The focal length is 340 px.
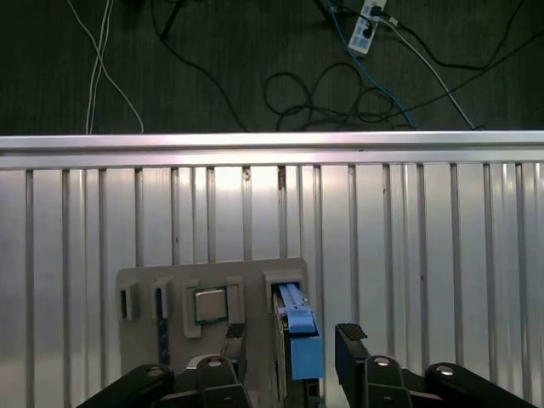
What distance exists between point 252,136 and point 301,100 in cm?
92.4

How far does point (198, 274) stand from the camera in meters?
0.365

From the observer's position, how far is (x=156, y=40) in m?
1.225

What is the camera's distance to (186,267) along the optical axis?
0.366 m

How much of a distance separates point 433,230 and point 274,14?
1.140 m

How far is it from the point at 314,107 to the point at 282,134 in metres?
0.919

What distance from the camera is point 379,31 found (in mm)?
1254

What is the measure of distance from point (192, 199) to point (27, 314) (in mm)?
220

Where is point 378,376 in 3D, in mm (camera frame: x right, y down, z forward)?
(34, 52, 104)

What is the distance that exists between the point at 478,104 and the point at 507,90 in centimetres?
12.9

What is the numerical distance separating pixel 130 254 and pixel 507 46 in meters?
1.554

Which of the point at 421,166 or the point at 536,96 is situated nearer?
the point at 421,166

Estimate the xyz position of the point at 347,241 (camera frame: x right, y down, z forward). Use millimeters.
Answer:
(87, 38, 382)

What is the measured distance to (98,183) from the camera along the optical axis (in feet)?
1.226

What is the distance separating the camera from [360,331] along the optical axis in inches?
5.70

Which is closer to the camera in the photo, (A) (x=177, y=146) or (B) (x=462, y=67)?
(A) (x=177, y=146)

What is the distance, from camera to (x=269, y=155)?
0.382 meters

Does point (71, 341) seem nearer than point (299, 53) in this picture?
Yes

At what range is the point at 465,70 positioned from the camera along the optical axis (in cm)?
127.0

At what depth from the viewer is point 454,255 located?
0.389 meters

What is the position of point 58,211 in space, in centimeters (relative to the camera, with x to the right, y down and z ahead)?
(-23.5, 0.4, 37.0)
